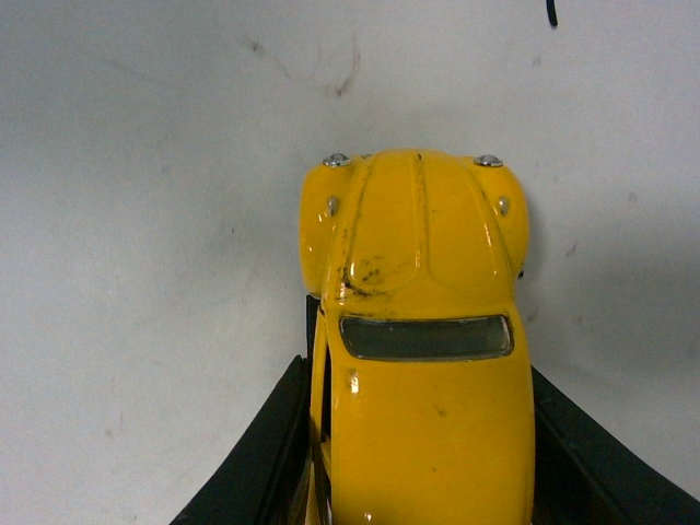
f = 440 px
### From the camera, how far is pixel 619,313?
Its depth is about 11.1 cm.

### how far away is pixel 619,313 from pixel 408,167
Roughly 7.1 cm in a straight line.

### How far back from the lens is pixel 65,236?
Looks like 10.8 cm.

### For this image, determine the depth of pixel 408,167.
I'd estimate 8.4 cm.

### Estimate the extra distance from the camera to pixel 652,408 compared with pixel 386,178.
Pixel 652,408 is farther by 2.8 cm.

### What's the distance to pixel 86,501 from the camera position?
Somewhere near 10.8 cm.

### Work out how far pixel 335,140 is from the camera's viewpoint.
Its depth is about 10.9 cm.

